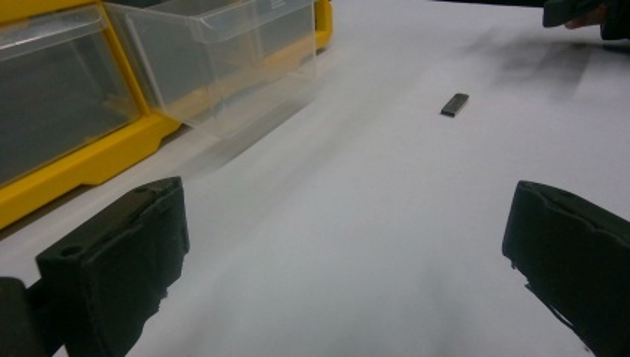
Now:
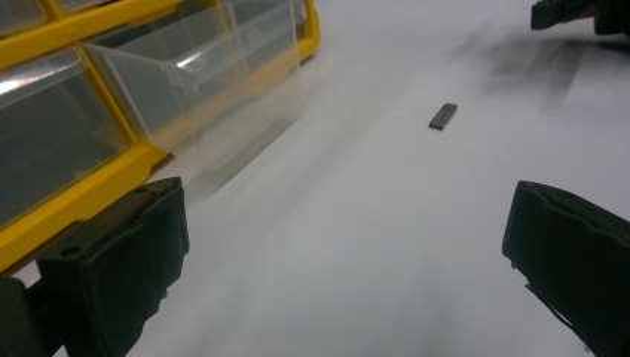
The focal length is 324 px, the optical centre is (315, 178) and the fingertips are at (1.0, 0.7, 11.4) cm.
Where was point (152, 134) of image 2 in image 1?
[166, 105]
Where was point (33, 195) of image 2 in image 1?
[39, 155]
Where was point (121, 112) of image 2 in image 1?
[136, 80]
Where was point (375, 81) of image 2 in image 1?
[387, 72]
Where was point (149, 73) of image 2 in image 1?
[171, 36]
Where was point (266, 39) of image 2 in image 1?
[285, 11]
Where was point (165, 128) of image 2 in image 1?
[181, 100]
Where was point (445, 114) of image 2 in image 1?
[457, 103]
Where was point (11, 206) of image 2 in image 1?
[16, 163]
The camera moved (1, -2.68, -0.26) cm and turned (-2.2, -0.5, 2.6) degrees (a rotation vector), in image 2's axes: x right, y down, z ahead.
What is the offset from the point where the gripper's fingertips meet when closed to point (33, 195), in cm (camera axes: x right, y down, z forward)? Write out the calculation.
Match in image 1: (39, 155)
Lens distortion: small
With the camera's turn undone = (39, 155) rotated by (2.2, 0.5, -2.6) degrees = (42, 155)
Disparity in y = 155 - 195 = -40 px
Pixels from centre = 155 - 178 = -23 px
Depth = (focal length × move down - pixels from centre × move ahead) / disparity = (324 × (-2.68) - (-23) × (-0.26)) / (-40) = (-868.32 - 5.98) / (-40) = -874.3 / (-40) = 21.9 cm
Right of the camera ≈ -19.3 cm
Down from the camera ≈ 1.1 cm
Offset = (right, down, depth) - fingertips = (-19.3, 1.1, 21.9) - (1.0, 0.7, 11.4) = (-20.3, 0.4, 10.5) cm
Between the fingers? no
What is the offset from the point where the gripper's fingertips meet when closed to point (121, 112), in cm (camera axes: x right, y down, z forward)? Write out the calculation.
Match in image 1: (136, 80)
Lens distortion: small
With the camera's turn undone = (136, 80) rotated by (2.2, 0.5, -2.6) degrees = (133, 75)
Disparity in y = 75 - 112 = -37 px
Pixels from centre = 75 - 178 = -103 px
Depth = (focal length × move down - pixels from centre × move ahead) / disparity = (324 × (-2.68) - (-103) × (-0.26)) / (-37) = (-868.32 - 26.78) / (-37) = -895.1 / (-37) = 24.2 cm
Right of the camera ≈ -14.7 cm
Down from the camera ≈ -5.0 cm
Offset = (right, down, depth) - fingertips = (-14.7, -5.0, 24.2) - (1.0, 0.7, 11.4) = (-15.7, -5.7, 12.8) cm
Between the fingers? no
